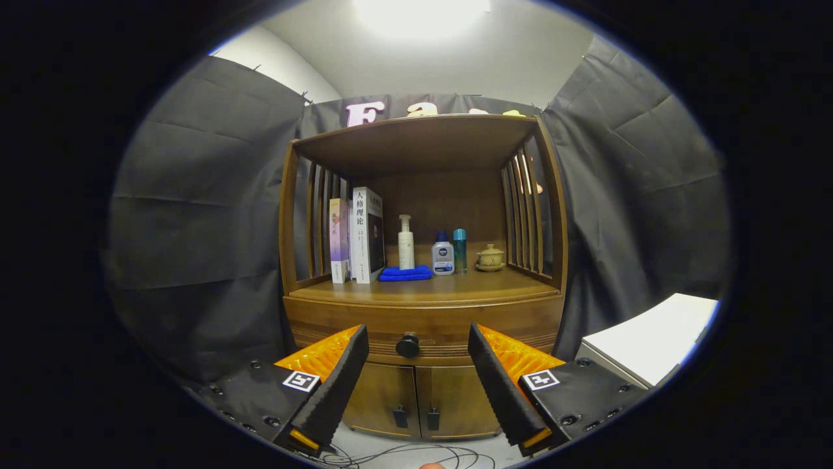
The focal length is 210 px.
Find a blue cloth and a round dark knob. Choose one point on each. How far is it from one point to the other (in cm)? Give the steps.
Blue cloth: at (392, 274), depth: about 52.2 cm
Round dark knob: at (409, 344), depth: about 31.2 cm
Difference in the image plane: about 11.3 cm
Depth difference = 52.2 - 31.2 = 21.0 cm
Total distance = sqrt(difference in the image plane^2 + depth difference^2) = sqrt(11.3^2 + 21.0^2) = 23.8 cm
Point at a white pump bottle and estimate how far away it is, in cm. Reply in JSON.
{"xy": [406, 236], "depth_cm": 59.5}
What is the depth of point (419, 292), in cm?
41.0
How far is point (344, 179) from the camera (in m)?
0.678
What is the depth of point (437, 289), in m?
0.428
